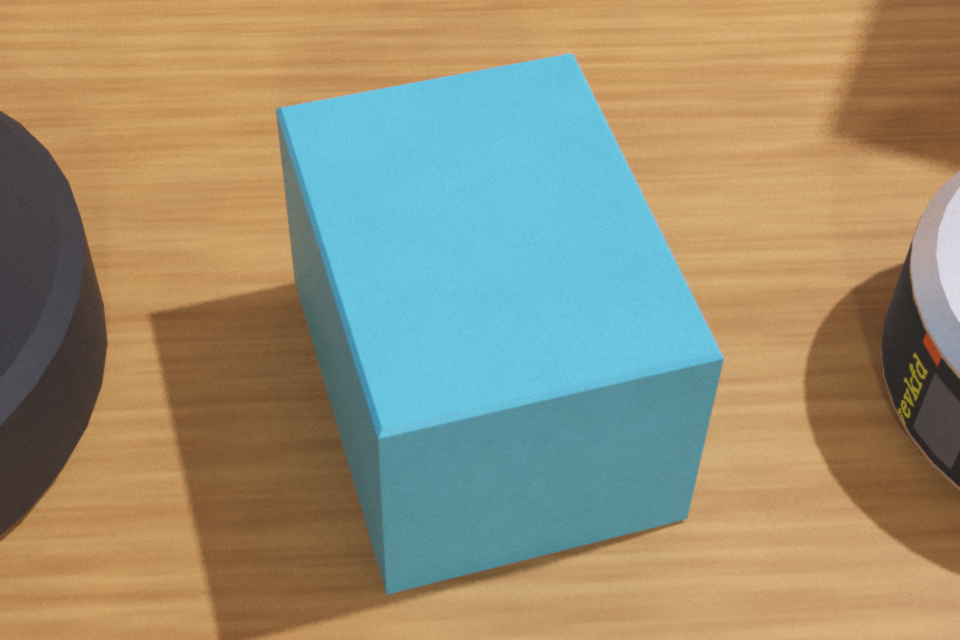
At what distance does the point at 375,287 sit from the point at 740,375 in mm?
93

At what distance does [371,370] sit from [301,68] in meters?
0.14

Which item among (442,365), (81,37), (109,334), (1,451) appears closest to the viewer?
(442,365)

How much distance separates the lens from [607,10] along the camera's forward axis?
0.40 meters

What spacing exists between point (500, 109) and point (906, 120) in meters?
0.12

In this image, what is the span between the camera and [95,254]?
0.35 meters

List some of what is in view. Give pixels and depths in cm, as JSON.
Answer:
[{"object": "block", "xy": [493, 319], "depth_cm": 26.9}]

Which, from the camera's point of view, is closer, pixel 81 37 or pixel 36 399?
pixel 36 399

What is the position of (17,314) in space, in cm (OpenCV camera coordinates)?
(-8.5, -0.1, 29.1)

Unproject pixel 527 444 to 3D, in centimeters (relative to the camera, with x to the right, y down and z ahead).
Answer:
(0.8, 2.1, 26.9)

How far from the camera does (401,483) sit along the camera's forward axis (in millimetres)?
267

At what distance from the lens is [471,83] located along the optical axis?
1.005 ft

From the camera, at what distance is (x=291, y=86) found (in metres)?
0.38

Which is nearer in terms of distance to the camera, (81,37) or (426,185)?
(426,185)

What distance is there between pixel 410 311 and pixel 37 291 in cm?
7.5

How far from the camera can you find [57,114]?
374 mm

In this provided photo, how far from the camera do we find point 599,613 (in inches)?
11.56

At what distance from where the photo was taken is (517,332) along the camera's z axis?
0.27 meters
